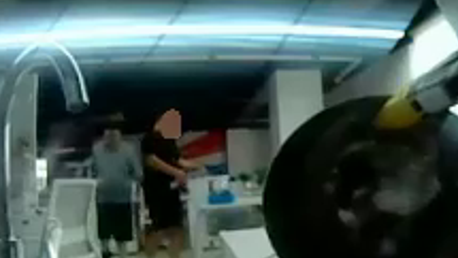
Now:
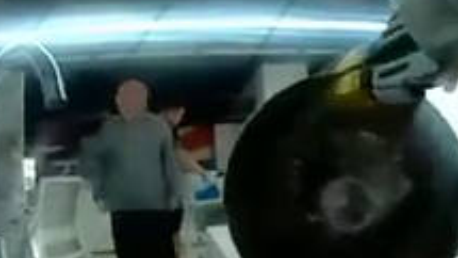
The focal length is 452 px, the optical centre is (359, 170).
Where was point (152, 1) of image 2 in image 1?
[166, 5]
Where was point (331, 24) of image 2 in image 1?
[345, 31]
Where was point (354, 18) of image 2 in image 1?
[368, 25]
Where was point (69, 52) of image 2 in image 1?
[83, 54]
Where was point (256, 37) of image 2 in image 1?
[270, 43]
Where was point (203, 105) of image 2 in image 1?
[216, 110]
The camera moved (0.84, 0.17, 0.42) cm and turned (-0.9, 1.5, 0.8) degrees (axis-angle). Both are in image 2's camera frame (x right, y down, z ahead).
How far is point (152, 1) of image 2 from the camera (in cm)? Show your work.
Match in image 1: (166, 5)
Lens distortion: too large to triangulate
Depth by eye ≈ 358.3 cm
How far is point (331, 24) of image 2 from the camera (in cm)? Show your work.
Match in image 1: (345, 31)
Lens distortion: too large to triangulate
Depth by eye ≈ 465.1 cm
